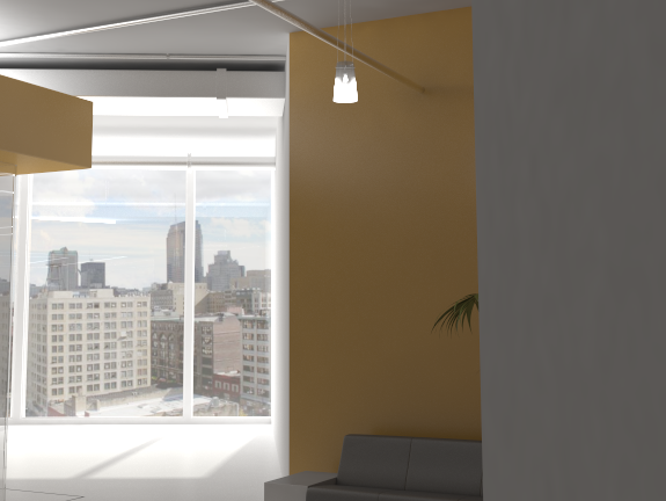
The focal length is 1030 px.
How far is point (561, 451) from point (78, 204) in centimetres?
1704

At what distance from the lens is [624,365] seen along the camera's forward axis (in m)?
1.01

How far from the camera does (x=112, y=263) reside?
57.6 feet

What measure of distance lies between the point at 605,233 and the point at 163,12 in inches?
337

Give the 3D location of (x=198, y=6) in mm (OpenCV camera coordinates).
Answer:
(-1194, -2167, 8986)

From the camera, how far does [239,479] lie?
11432 millimetres

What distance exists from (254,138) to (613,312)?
14807mm

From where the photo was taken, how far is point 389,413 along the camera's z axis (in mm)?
9188

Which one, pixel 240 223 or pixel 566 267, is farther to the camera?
pixel 240 223

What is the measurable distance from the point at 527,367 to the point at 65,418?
1686 centimetres

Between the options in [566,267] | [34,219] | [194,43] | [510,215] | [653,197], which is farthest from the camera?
[34,219]

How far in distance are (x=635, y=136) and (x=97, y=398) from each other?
675 inches

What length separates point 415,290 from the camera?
30.0ft

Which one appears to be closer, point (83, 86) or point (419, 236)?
point (419, 236)

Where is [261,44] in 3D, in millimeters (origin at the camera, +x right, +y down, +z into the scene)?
(-727, -2082, 10282)

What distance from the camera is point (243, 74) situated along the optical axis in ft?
36.0

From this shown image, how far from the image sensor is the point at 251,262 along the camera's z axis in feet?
58.2

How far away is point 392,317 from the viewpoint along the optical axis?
9.23 m

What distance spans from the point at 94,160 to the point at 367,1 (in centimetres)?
724

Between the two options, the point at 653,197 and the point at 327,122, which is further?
the point at 327,122

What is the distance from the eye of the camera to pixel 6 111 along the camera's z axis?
9361 mm

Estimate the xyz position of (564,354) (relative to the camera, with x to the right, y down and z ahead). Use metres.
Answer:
(0.27, 0.12, 1.20)

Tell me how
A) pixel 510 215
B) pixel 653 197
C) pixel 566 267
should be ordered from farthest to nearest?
pixel 510 215 > pixel 566 267 > pixel 653 197
